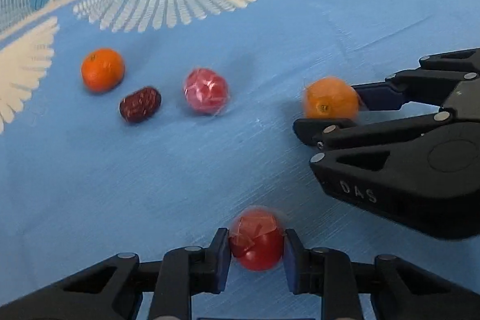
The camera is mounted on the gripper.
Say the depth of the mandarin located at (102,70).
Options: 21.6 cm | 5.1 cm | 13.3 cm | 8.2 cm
21.6 cm
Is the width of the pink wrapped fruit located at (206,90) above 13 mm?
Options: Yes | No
Yes
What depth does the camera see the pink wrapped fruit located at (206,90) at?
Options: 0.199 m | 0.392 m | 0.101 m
0.199 m
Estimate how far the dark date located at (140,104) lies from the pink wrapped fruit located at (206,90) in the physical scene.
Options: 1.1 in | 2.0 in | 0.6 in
2.0 in
